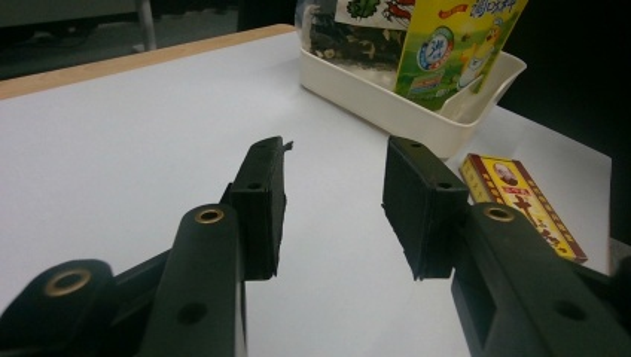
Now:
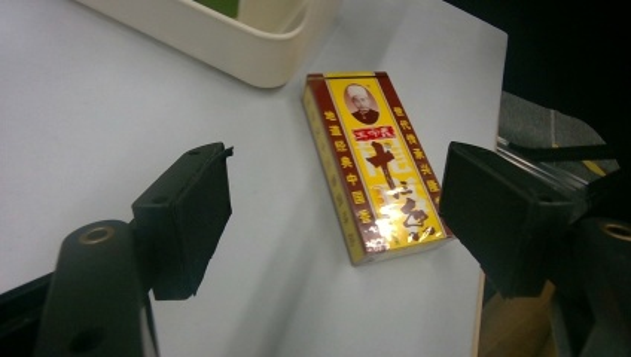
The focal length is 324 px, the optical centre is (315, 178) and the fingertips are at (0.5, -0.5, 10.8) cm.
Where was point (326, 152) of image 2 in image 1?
[483, 196]
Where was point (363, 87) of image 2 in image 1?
[505, 165]
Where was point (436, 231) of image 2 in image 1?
[567, 251]
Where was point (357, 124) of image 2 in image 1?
[504, 184]
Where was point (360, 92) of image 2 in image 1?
[504, 168]
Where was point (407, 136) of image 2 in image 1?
[539, 197]
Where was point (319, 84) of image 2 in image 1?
[477, 159]
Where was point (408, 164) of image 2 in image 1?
[542, 211]
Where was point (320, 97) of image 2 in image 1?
[478, 166]
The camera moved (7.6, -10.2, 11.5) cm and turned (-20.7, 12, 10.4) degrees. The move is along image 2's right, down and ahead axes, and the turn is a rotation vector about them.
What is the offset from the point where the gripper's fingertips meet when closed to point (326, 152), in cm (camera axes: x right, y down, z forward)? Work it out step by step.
Same point in image 1: (483, 196)
Lens distortion: small
Without the rotation = (483, 196) rotated by (20.7, -12, -10.4) degrees = (401, 55)
Disparity in y = 55 - 152 = -97 px
Pixels from centre = 55 - 178 = -123 px
Depth = (focal length · move down - pixels from centre · move ahead) / disparity = (324 · (-10.2) - (-123) · 11.5) / (-97) = (-3304.8 - (-1414.5)) / (-97) = -1890.3 / (-97) = 19.5 cm
Right of the camera = (x - centre x) · depth / focal length = (326 - 315) · 19.5 / 324 = 0.7 cm
Down from the camera = (y - centre y) · depth / focal length = (152 - 178) · 19.5 / 324 = -1.6 cm
Offset = (right, down, depth) - fingertips = (0.7, -1.6, 19.5) - (0.5, -0.5, 10.8) = (0.2, -1.1, 8.7) cm
Between the fingers? no
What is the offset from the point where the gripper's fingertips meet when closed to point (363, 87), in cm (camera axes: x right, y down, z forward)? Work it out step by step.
Same point in image 1: (505, 165)
Lens distortion: small
Without the rotation = (505, 165) rotated by (20.7, -12, -10.4) degrees = (420, 19)
Disparity in y = 19 - 87 = -68 px
Pixels from centre = 19 - 178 = -159 px
Depth = (focal length · move down - pixels from centre · move ahead) / disparity = (324 · (-10.2) - (-159) · 11.5) / (-68) = (-3304.8 - (-1828.5)) / (-68) = -1476.3 / (-68) = 21.7 cm
Right of the camera = (x - centre x) · depth / focal length = (363 - 315) · 21.7 / 324 = 3.2 cm
Down from the camera = (y - centre y) · depth / focal length = (87 - 178) · 21.7 / 324 = -6.1 cm
Offset = (right, down, depth) - fingertips = (3.2, -6.1, 21.7) - (0.5, -0.5, 10.8) = (2.7, -5.6, 10.9) cm
Between the fingers? no
